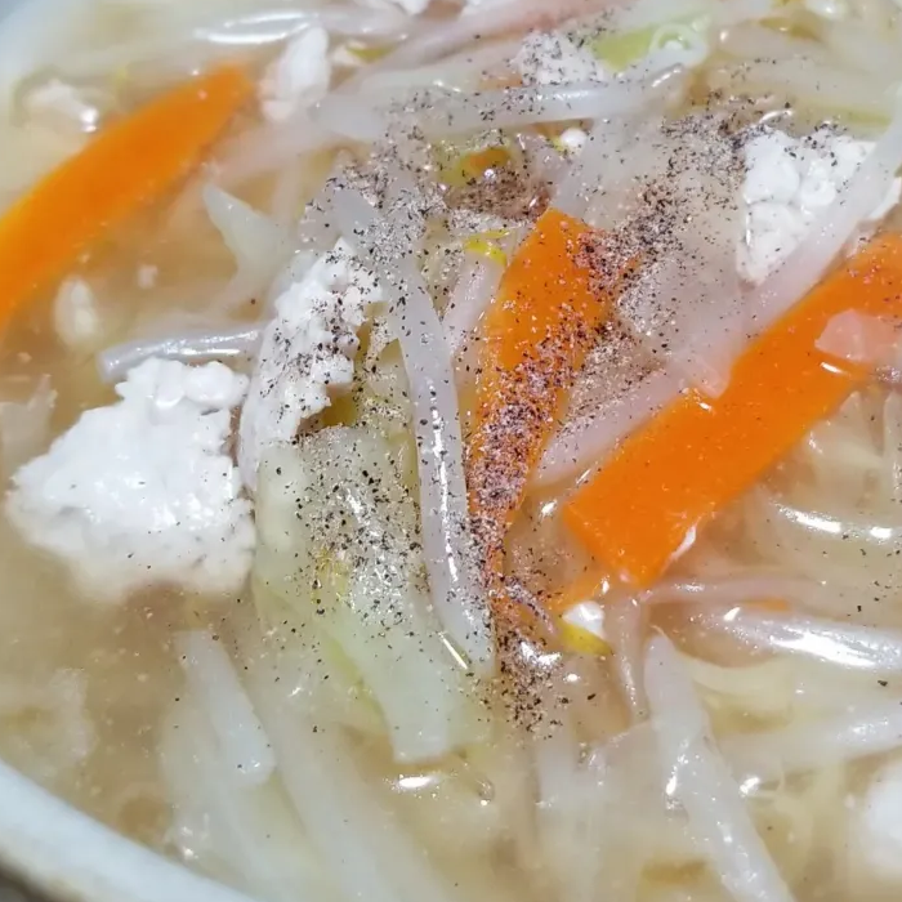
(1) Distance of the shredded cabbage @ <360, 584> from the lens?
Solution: 7.3 inches.
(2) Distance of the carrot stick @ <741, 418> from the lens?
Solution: 7.6 inches.
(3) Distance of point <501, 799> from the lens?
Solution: 7.1 inches.
